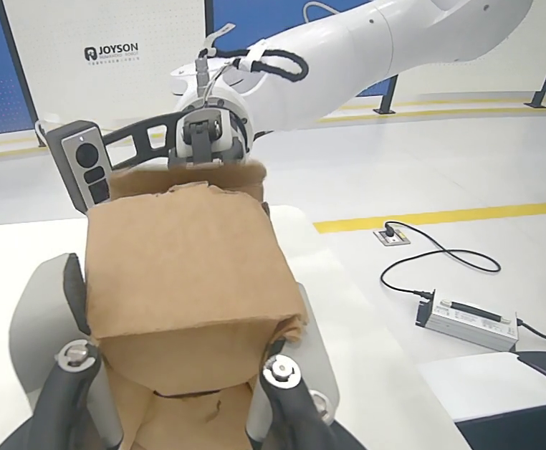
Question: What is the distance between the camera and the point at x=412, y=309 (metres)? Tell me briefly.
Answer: Looks like 1.34 m.

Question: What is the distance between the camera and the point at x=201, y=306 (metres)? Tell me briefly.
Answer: Looks like 0.10 m.

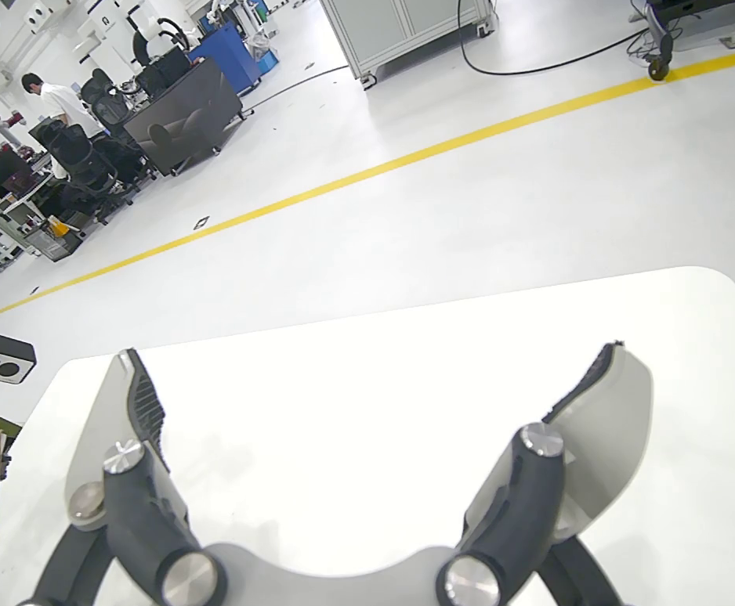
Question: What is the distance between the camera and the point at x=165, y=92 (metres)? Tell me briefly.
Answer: Looks like 2.64 m.

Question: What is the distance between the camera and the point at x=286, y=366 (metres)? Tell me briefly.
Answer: Looks like 0.43 m.

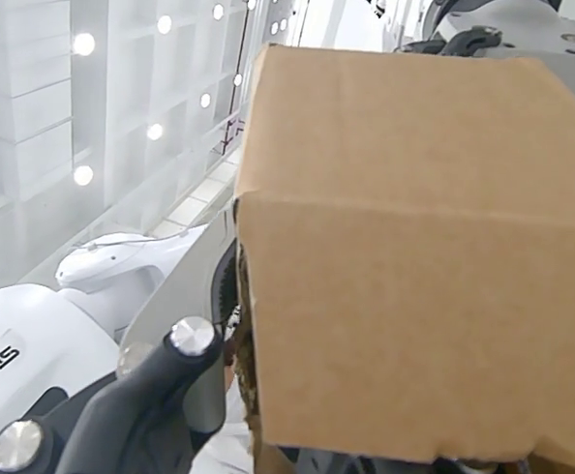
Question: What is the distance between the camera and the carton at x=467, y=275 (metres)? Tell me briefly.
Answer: Looks like 0.07 m.

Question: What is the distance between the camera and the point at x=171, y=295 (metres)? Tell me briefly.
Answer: Looks like 0.10 m.

